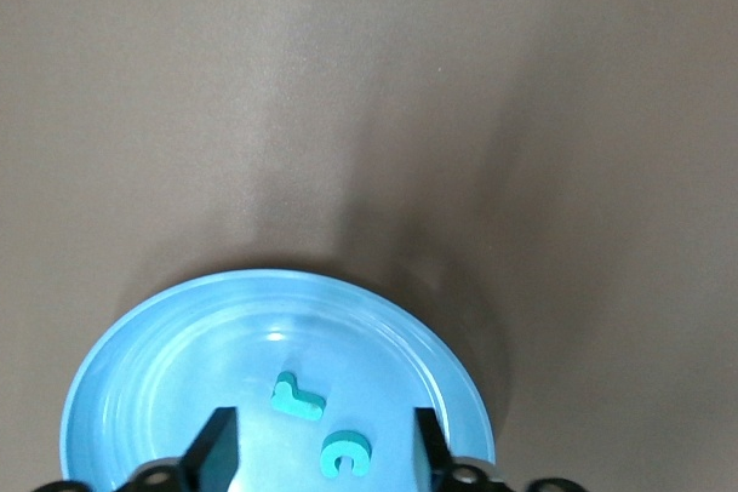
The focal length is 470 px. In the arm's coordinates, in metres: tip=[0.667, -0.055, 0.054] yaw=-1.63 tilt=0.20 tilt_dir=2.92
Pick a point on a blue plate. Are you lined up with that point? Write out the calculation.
Blue plate: at (324, 367)
Where the gripper would land: (334, 355)
Error right in the image ≈ -0.006 m
Error up in the image ≈ -0.006 m
Image right, in the arm's axes = (cos(yaw), sin(yaw)) = (cos(-1.63), sin(-1.63)) = (-0.059, -0.998)
Image up, in the arm's axes = (-sin(yaw), cos(yaw)) = (0.998, -0.059)
Move = error right * image right + error up * image up = -0.006 * (-0.059, -0.998) + (-0.006) * (0.998, -0.059) = (-0.006, 0.006) m
Goal = tip + move = (0.667, -0.055) + (-0.006, 0.006) = (0.661, -0.049) m
Length of the move = sqrt((-0.006)^2 + 0.006^2) = 0.008 m
Lined up (within 0.02 m)? 0.008 < 0.02, so yes
